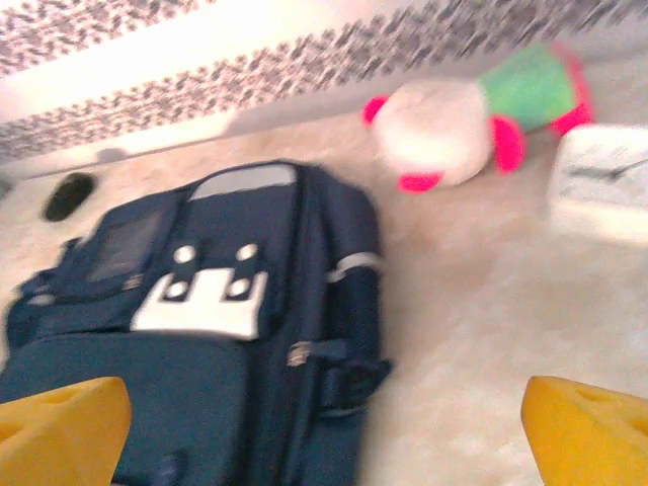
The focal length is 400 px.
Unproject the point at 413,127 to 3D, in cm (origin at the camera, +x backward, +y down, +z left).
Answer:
(-35.6, -10.8, -8.0)

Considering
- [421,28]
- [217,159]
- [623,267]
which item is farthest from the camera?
[217,159]

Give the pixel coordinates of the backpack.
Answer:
[203, 334]

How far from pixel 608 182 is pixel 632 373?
144mm

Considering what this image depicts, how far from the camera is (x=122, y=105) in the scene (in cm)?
59.4

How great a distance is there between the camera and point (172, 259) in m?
0.36

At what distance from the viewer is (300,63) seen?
497 mm

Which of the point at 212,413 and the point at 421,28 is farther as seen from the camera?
the point at 421,28

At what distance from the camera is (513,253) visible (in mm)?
333

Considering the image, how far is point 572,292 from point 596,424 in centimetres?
26.7

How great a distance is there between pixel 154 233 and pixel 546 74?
39.4cm

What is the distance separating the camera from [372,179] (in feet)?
1.45

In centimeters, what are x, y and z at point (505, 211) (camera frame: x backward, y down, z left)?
(-36.0, -3.3, -16.5)

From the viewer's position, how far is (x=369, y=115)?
426 millimetres

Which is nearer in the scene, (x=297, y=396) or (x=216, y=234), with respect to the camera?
(x=297, y=396)

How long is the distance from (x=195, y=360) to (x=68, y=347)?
0.14 meters

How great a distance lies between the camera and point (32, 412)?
72mm

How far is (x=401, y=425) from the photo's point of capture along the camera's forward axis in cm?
28.3
